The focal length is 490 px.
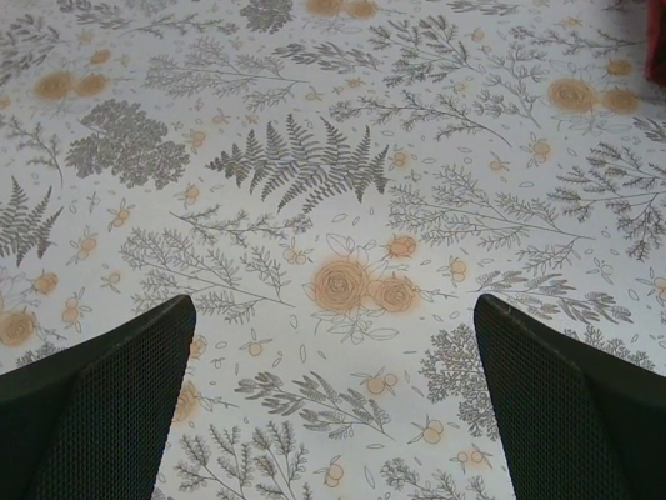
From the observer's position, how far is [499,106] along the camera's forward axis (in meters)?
0.42

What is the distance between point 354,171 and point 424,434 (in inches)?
8.29

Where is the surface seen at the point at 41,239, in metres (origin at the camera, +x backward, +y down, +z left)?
(-0.411, -0.009, 0.245)

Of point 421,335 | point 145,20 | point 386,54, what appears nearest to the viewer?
point 421,335

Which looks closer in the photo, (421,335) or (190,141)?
(421,335)

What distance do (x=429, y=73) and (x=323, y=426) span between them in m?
0.32

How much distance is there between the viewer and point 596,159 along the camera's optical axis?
0.39m

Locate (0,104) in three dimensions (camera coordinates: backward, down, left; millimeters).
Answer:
(-486, -146, 332)

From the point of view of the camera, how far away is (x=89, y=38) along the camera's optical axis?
51.6 cm

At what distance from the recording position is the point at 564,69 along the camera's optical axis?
435 millimetres

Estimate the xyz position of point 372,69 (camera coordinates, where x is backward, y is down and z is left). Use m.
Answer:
(-0.457, -0.170, -0.038)

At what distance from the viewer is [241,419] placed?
1.092 feet

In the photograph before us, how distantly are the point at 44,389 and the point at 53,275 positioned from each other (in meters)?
0.36

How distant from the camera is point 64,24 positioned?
53.1cm

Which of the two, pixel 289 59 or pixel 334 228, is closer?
pixel 334 228

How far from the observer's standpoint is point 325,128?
433mm

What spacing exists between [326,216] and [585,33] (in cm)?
30.5

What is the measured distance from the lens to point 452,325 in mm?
346

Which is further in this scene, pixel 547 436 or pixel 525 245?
pixel 525 245

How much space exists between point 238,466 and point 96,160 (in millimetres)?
295

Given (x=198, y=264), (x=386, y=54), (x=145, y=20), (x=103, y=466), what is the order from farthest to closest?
(x=145, y=20) > (x=386, y=54) > (x=198, y=264) > (x=103, y=466)

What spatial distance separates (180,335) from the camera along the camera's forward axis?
0.448 ft

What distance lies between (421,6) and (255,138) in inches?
8.71
